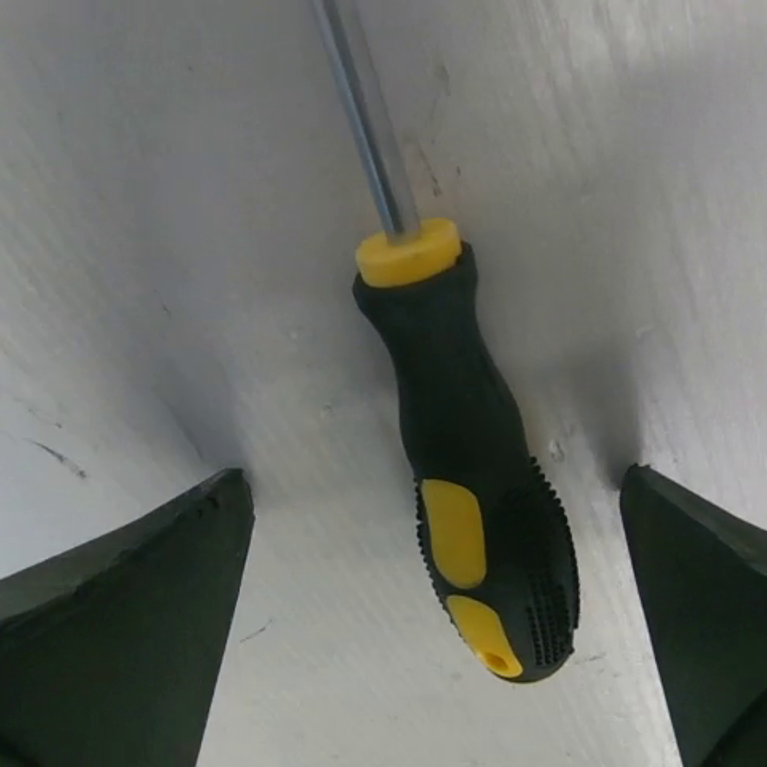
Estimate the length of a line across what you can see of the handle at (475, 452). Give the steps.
Actual size ≈ 2.2 cm
Opposite edges: (413, 473), (525, 436)
Apparent size = sqrt((525 - 413)^2 + (473 - 436)^2) = 118 px
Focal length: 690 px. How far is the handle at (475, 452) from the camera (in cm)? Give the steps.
Depth = focal length * actual size / apparent size = 690 * 2.2 / 118 = 12.9 cm
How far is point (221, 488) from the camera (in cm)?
12.5
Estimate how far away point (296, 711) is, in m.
0.20
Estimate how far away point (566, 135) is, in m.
0.11
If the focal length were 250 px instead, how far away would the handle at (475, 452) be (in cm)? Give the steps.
Depth = focal length * actual size / apparent size = 250 * 2.2 / 118 = 4.7 cm
